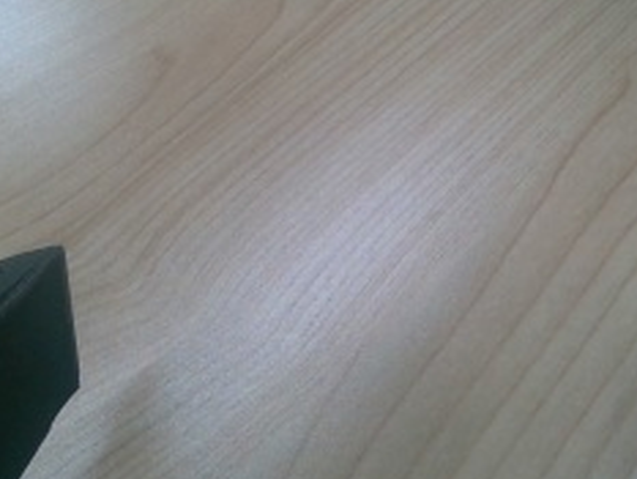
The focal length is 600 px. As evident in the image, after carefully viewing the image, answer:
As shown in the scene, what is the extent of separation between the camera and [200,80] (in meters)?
0.158

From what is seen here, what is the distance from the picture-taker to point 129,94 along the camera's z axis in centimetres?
15.4

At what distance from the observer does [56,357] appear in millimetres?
84

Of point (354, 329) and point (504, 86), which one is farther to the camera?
point (504, 86)

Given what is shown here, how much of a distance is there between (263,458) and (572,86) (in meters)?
0.129

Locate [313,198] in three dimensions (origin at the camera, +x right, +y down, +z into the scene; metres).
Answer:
(-0.001, -0.010, 0.143)

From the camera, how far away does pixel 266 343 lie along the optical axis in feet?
0.413

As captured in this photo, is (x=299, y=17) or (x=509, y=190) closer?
(x=509, y=190)

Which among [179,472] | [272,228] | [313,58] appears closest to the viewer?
[179,472]

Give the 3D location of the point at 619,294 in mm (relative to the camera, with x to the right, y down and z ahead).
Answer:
(69, 13, 138)

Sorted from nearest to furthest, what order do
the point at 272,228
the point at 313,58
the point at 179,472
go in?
1. the point at 179,472
2. the point at 272,228
3. the point at 313,58

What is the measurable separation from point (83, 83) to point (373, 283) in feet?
0.303

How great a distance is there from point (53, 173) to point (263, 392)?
73mm

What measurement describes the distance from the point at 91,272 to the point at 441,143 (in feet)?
0.298

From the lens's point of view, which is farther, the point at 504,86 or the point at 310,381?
the point at 504,86

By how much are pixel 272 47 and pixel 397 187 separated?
0.055 meters

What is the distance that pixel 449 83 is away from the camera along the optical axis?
6.44 inches

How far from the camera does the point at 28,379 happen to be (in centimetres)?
7.7

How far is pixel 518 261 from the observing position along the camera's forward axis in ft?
0.458

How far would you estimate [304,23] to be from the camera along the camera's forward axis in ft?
0.558

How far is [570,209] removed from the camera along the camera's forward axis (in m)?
0.148

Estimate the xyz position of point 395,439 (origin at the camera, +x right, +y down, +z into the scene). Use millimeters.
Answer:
(15, 40, 119)

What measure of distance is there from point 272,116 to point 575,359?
92mm
